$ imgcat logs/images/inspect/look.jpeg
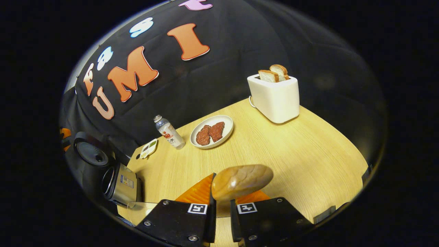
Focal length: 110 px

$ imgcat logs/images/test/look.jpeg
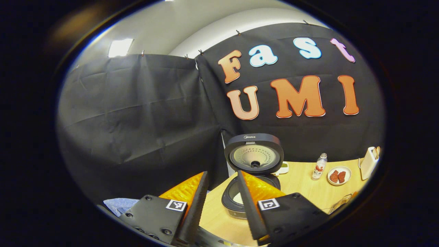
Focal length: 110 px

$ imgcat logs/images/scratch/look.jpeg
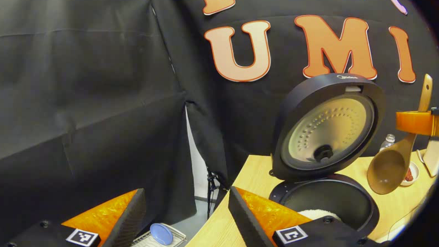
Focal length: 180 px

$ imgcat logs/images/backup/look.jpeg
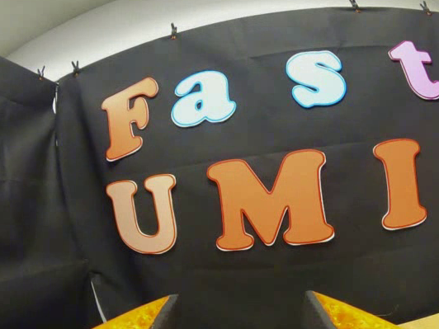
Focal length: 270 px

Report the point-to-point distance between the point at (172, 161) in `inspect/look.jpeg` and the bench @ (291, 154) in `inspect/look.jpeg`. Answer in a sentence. A string stretched from the point at (172, 161) in `inspect/look.jpeg` to the bench @ (291, 154) in `inspect/look.jpeg` would measure 0.465 meters.
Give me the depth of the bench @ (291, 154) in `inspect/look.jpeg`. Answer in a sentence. In camera coordinates, the bench @ (291, 154) in `inspect/look.jpeg` has a depth of 0.246 meters.
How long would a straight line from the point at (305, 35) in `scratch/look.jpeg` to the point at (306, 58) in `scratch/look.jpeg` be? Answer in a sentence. distance from the point at (305, 35) in `scratch/look.jpeg` to the point at (306, 58) in `scratch/look.jpeg` is roughly 0.111 meters
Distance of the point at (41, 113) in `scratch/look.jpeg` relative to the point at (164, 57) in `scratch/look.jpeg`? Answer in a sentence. The point at (164, 57) in `scratch/look.jpeg` and the point at (41, 113) in `scratch/look.jpeg` are 0.735 meters apart.
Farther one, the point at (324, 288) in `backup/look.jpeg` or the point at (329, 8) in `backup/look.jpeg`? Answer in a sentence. Of the point at (324, 288) in `backup/look.jpeg` and the point at (329, 8) in `backup/look.jpeg`, the one sitting further away is the point at (329, 8) in `backup/look.jpeg`.
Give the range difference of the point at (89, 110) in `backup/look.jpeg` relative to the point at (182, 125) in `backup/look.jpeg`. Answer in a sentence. Seen from the camera, the point at (89, 110) in `backup/look.jpeg` lies further off than the point at (182, 125) in `backup/look.jpeg` by about 0.187 meters.
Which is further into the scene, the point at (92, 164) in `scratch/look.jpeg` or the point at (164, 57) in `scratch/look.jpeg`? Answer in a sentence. Depth comparison of the point at (92, 164) in `scratch/look.jpeg` and the point at (164, 57) in `scratch/look.jpeg`: the farther is the point at (164, 57) in `scratch/look.jpeg`.
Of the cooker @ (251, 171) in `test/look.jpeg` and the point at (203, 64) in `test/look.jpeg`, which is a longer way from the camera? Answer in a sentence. Between the cooker @ (251, 171) in `test/look.jpeg` and the point at (203, 64) in `test/look.jpeg`, the one lying at greater depth is the point at (203, 64) in `test/look.jpeg`.
